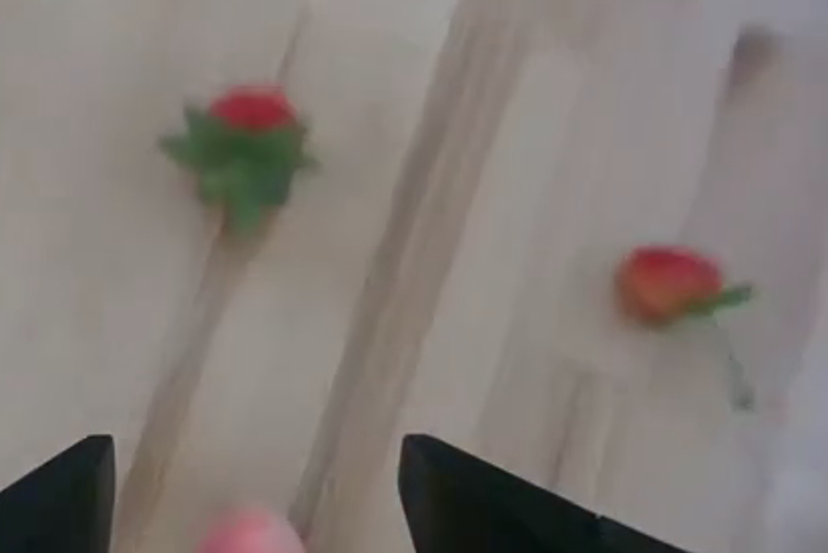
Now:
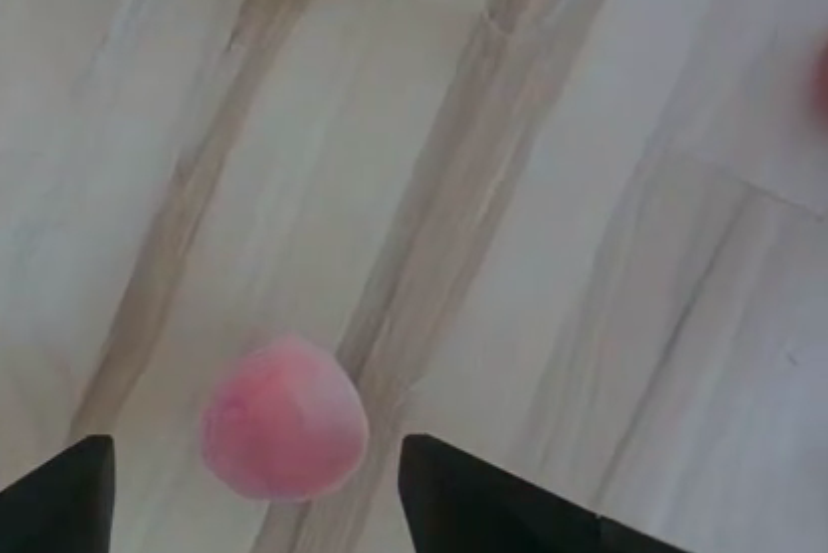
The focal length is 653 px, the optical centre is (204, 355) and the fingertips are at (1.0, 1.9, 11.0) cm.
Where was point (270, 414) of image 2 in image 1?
out of view
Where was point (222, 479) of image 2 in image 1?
out of view
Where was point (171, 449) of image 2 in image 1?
out of view
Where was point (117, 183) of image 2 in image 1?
[124, 388]
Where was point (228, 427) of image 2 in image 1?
out of view
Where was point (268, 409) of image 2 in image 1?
out of view
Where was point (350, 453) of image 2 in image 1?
out of view
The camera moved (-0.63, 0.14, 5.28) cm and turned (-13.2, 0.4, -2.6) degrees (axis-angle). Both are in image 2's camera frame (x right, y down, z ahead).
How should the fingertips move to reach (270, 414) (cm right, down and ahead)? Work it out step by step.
Same point in image 1: out of view, so can't triangulate
Depth ~ 12.0 cm
Right of the camera = (x - centre x) * depth / focal length = (270 - 204) * 12.0 / 653 = 1.2 cm
Down from the camera = (y - centre y) * depth / focal length = (414 - 355) * 12.0 / 653 = 1.1 cm
Offset = (right, down, depth) - fingertips = (1.2, 1.1, 12.0) - (1.0, 1.9, 11.0) = (0.2, -0.8, 1.0) cm
If I closed now, would that point be between the fingertips? maybe
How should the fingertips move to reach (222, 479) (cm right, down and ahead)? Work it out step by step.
Same point in image 1: out of view, so can't triangulate
Depth ~ 13.4 cm
Right of the camera = (x - centre x) * depth / focal length = (222 - 204) * 13.4 / 653 = 0.4 cm
Down from the camera = (y - centre y) * depth / focal length = (479 - 355) * 13.4 / 653 = 2.5 cm
Offset = (right, down, depth) - fingertips = (0.4, 2.5, 13.4) - (1.0, 1.9, 11.0) = (-0.6, 0.6, 2.4) cm
If I closed now, would that point be between the fingertips? no
